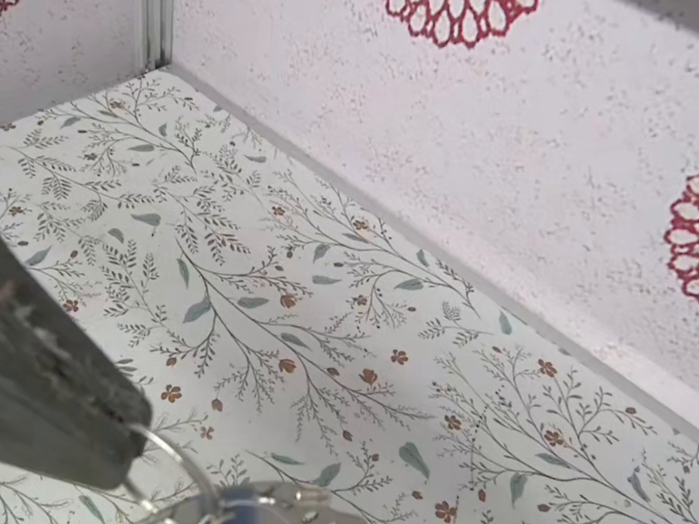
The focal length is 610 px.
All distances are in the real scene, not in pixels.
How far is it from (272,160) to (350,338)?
26.4 cm

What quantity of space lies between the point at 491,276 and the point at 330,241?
0.179 m

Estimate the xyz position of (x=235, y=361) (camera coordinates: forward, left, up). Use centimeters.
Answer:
(52.4, 10.4, -8.3)

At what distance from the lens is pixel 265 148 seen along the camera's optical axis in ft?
2.485

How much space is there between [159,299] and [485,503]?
12.88 inches

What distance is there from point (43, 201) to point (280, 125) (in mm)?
319

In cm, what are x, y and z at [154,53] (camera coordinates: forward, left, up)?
(87.4, 28.6, 27.9)

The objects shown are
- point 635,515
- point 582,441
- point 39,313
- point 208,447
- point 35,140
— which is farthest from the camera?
point 35,140

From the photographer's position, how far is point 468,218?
701mm

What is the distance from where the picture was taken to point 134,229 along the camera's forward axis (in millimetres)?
606

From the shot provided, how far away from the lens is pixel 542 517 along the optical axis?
0.492m

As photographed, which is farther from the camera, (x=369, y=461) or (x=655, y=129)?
(x=655, y=129)

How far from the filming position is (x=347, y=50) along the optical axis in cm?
70.5

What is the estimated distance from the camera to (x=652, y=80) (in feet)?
1.801

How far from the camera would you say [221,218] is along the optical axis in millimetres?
648

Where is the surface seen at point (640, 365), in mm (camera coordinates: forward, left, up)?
(638, -280, -99)

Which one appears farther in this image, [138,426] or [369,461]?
[369,461]

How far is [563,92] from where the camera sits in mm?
592

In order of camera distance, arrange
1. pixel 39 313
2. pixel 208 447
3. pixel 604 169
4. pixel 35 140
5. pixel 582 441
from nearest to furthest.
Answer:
pixel 39 313 < pixel 208 447 < pixel 582 441 < pixel 604 169 < pixel 35 140

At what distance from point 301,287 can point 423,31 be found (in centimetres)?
27.0

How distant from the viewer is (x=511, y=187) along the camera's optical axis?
65.7cm

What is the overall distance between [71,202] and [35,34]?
0.820ft
